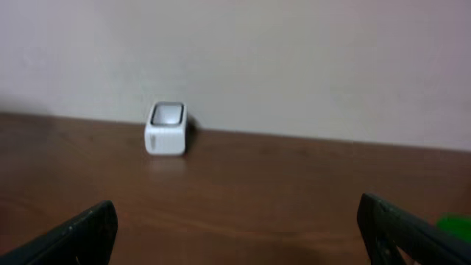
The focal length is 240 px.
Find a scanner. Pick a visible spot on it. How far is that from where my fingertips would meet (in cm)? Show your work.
Where the fingertips would meet: at (232, 219), depth ≈ 9.5 cm
Scanner: at (165, 129), depth ≈ 52.3 cm
Ahead = object depth − fingertip depth = 52.3 − 9.5 = 42.8 cm
Right of the fingertips ≈ -14.7 cm
Down from the fingertips ≈ -4.0 cm
Total distance = √(ahead² + right² + down²) = √(42.8² + (-14.7)² + (-4.0)²) = 45.4 cm
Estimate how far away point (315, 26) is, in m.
0.52
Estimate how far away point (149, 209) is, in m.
0.40
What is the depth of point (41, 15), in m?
0.60
